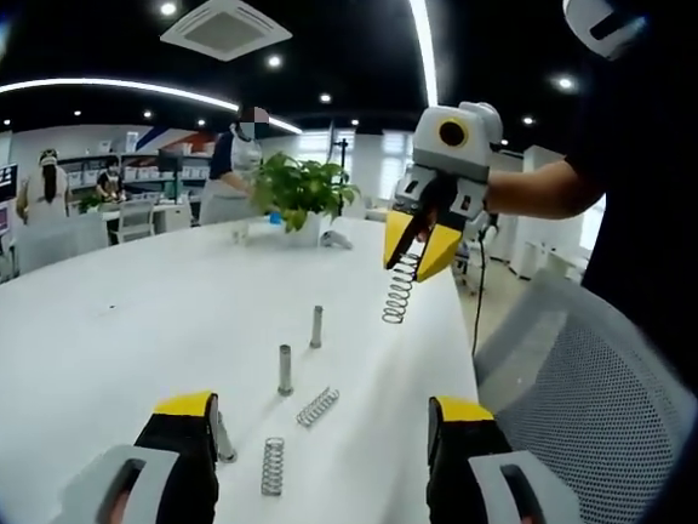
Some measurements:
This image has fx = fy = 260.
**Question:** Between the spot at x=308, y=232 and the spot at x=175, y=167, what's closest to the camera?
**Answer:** The spot at x=308, y=232.

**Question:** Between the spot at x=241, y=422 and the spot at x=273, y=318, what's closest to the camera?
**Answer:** The spot at x=241, y=422.

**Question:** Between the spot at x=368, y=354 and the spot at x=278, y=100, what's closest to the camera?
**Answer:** The spot at x=368, y=354.

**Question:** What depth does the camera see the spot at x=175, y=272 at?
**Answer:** 52.4 cm.

